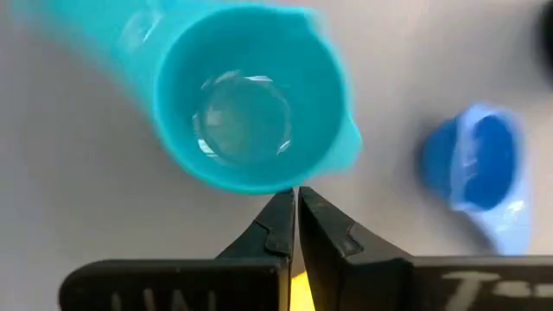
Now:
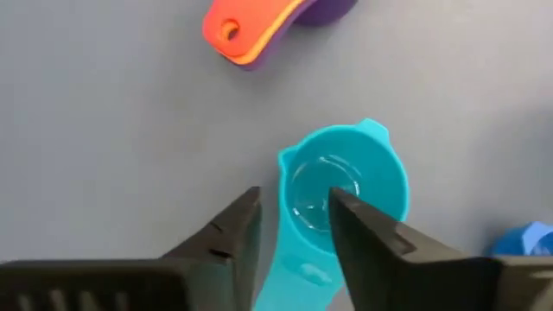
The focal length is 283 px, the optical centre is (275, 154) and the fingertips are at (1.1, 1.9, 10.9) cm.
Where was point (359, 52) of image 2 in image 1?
out of view
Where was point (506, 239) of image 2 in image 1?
[441, 130]
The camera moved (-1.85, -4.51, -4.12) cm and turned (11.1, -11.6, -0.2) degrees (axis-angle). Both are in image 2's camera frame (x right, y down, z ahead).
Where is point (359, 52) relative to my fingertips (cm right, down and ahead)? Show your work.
Match in image 1: out of view, so can't triangulate
Depth ≈ 21.1 cm
Right of the camera = (x − centre x) × depth / focal length = (359 − 275) × 21.1 / 283 = 6.3 cm
Down from the camera = (y − centre y) × depth / focal length = (52 − 154) × 21.1 / 283 = -7.6 cm
Offset = (right, down, depth) − fingertips = (6.3, -7.6, 21.1) − (1.1, 1.9, 10.9) = (5.2, -9.5, 10.2) cm
Would the fingertips close on that exact spot? no
